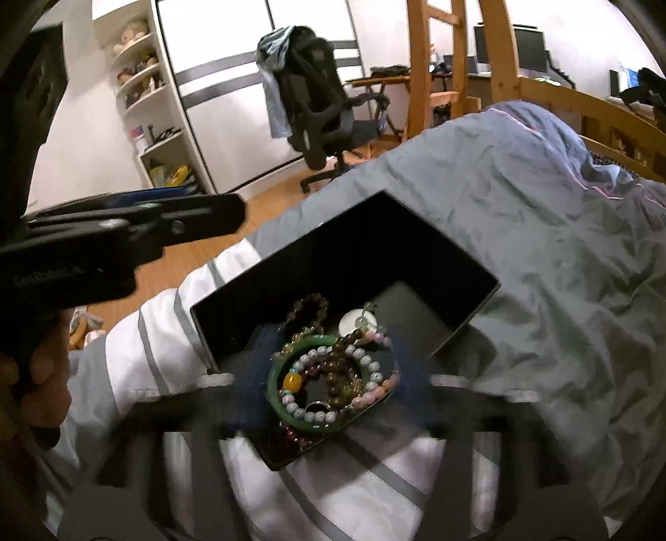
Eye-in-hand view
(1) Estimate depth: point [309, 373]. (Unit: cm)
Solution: 18.0
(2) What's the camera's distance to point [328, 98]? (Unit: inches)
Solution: 43.8
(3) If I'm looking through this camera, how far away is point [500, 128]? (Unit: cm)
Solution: 31.9
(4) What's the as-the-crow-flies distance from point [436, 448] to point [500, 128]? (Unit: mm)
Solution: 457
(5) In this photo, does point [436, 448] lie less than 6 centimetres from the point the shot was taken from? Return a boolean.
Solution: False
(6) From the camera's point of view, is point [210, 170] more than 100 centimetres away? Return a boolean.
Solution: True
